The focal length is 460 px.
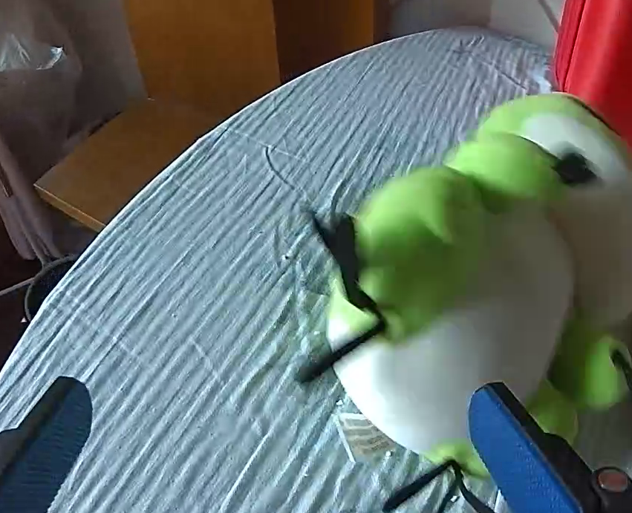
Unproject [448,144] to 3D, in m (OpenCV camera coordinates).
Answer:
(0.111, -0.093, 0.363)

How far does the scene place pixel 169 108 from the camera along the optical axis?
74.7 centimetres

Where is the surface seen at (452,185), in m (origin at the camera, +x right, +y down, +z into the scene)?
(0.048, -0.025, 0.155)

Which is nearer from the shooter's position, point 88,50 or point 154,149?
point 154,149

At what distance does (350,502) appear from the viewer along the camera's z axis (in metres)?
0.197

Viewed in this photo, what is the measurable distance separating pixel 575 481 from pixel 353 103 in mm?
378

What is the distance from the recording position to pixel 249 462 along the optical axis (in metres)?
0.210

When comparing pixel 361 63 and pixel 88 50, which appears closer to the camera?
pixel 361 63

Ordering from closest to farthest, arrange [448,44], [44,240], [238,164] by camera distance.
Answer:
[238,164] → [448,44] → [44,240]

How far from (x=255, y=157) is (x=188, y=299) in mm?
137

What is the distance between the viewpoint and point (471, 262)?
153 millimetres

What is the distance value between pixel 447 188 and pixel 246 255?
169mm

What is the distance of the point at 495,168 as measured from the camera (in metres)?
0.163

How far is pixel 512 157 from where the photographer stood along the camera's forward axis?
0.537 ft

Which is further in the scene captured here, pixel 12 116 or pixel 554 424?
pixel 12 116

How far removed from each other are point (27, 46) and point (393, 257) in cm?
94.2

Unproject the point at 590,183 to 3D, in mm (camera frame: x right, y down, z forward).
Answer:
(120, -31, 172)

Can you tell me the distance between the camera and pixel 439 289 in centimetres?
15.3

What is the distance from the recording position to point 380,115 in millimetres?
388

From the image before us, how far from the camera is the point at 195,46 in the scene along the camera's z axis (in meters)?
0.623

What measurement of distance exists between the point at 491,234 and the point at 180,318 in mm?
185

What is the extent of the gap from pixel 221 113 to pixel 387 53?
0.336 meters

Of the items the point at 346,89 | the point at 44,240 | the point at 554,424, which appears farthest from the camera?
the point at 44,240
